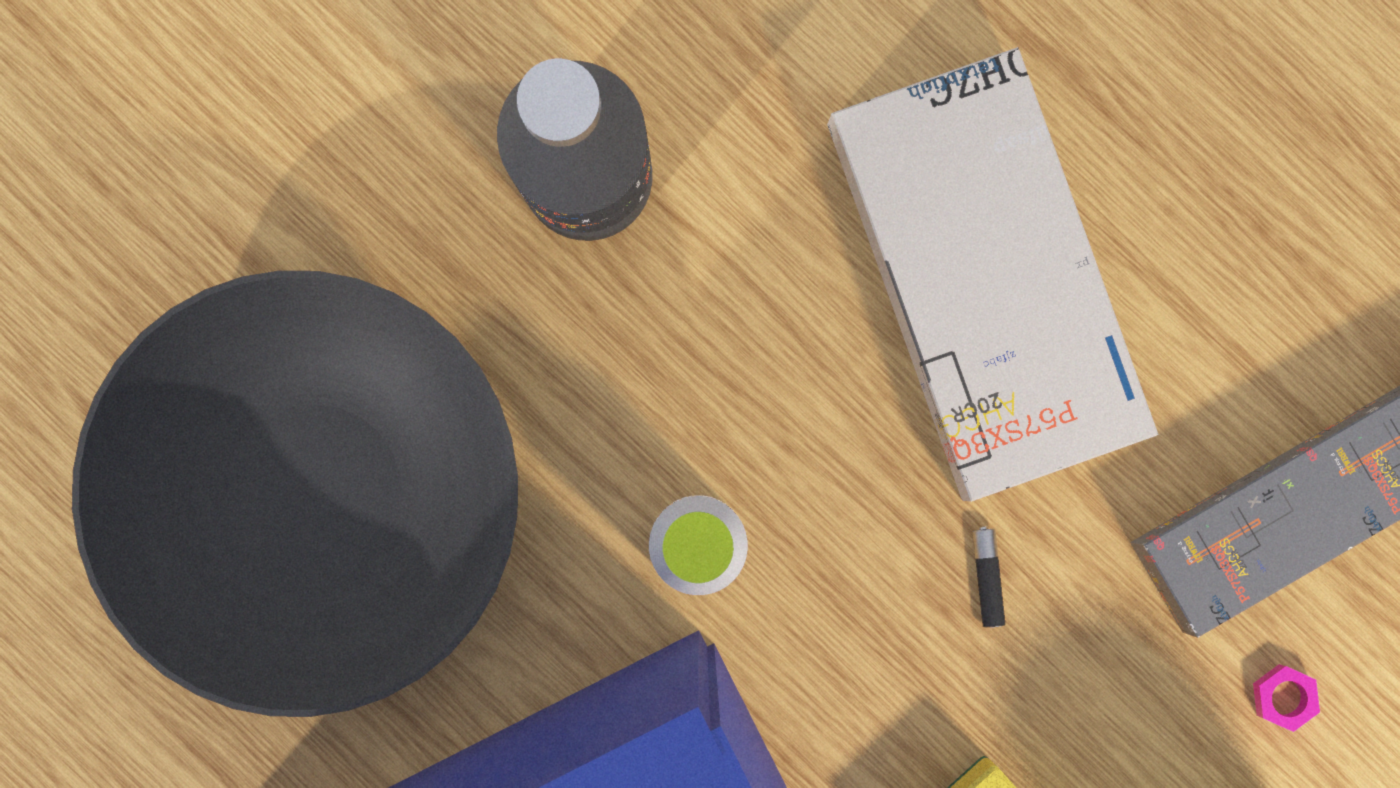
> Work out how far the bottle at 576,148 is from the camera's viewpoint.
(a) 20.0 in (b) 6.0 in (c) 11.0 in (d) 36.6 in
(d)
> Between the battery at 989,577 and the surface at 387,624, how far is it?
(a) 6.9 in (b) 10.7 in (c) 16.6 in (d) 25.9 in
(b)
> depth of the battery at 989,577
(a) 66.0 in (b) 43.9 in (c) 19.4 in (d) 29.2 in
(b)
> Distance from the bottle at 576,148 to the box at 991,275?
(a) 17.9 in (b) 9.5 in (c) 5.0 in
(b)
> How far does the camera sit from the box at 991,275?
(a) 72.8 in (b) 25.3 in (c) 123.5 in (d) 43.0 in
(d)
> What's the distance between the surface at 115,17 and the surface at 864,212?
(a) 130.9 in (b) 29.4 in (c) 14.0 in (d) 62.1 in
(c)
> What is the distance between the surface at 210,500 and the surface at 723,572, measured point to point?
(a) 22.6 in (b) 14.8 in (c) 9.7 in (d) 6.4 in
(c)
